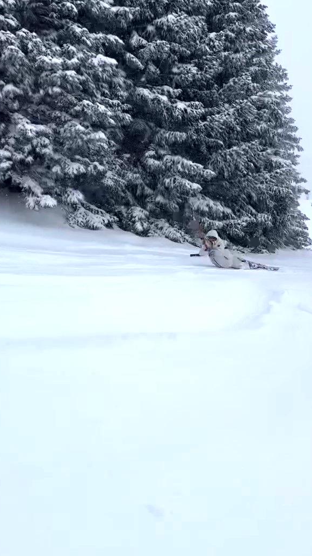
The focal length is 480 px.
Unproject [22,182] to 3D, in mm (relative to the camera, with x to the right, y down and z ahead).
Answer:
(-2990, -2139, 10788)

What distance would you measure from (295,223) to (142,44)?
7.19m

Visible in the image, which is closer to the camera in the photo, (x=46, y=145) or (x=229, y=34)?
(x=46, y=145)

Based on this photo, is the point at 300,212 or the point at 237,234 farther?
the point at 300,212

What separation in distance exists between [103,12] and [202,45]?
267cm

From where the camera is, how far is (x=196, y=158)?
13.5 metres

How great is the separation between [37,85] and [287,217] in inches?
304

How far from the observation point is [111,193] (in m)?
12.3

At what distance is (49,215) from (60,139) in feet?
5.98

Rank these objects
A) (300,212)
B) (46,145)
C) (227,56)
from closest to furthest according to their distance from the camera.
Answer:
(46,145)
(227,56)
(300,212)

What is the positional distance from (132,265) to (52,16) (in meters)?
8.01

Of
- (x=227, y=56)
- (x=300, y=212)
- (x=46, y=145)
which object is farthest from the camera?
(x=300, y=212)

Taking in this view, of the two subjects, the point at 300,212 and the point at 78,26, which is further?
the point at 300,212

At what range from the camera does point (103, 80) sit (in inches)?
470

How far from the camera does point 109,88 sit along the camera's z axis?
1230cm

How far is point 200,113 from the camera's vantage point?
12584mm

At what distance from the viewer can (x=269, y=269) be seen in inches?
325

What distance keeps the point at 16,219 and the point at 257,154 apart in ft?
22.0

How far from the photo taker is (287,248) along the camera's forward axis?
15.8 meters

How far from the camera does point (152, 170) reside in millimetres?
12561

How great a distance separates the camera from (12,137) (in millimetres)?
10655

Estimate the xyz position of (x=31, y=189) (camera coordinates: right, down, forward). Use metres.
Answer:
(-2.77, -1.98, 10.72)

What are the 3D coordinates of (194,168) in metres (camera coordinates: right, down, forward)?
(0.99, -2.79, 12.25)
